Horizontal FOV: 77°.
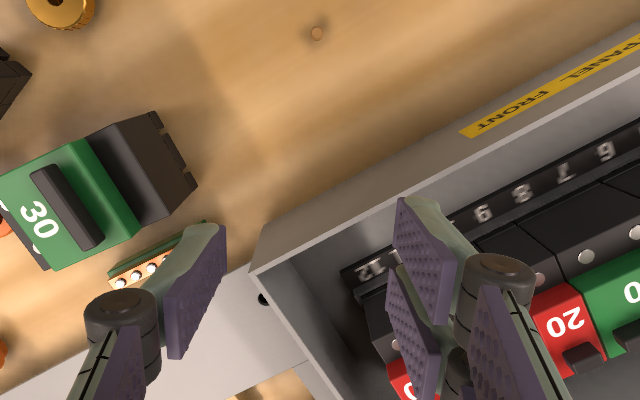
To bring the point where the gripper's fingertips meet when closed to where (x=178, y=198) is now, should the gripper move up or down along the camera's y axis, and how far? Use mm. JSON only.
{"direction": "up", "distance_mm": 24}

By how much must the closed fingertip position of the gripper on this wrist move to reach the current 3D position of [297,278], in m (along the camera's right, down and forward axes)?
(-0.010, 0.026, 0.125)

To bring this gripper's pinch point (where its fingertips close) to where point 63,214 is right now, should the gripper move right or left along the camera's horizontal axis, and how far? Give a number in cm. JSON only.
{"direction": "left", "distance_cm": 10.7}

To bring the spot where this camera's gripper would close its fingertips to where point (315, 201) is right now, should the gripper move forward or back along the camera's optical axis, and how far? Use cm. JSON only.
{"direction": "forward", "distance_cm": 11.0}

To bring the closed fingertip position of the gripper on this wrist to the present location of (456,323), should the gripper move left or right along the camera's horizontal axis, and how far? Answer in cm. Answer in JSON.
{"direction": "right", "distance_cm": 3.5}

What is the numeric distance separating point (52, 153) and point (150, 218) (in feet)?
0.16

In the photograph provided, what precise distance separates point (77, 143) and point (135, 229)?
0.05m

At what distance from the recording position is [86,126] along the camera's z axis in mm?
234

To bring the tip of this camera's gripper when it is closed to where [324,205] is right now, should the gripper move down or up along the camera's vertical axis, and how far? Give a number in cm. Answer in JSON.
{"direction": "up", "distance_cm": 2.1}

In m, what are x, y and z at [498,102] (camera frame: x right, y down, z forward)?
(0.098, -0.053, 0.221)

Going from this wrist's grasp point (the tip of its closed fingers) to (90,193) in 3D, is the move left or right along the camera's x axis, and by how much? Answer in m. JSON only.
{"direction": "left", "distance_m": 0.100}

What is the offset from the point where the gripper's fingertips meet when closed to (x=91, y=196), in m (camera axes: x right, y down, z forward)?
(-0.099, -0.025, 0.053)

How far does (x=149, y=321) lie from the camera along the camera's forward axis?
0.09 meters

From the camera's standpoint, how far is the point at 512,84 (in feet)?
0.75

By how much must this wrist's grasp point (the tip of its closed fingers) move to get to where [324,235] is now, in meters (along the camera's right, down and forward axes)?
(0.006, -0.007, 0.061)

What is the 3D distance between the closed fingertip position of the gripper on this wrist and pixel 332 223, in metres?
0.07

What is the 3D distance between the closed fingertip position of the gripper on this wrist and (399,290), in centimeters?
3.1

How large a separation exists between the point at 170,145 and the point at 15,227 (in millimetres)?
85

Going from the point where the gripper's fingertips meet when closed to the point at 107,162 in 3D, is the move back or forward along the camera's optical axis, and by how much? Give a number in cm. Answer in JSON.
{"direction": "forward", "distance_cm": 6.2}

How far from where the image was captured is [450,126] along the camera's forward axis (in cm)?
22.8
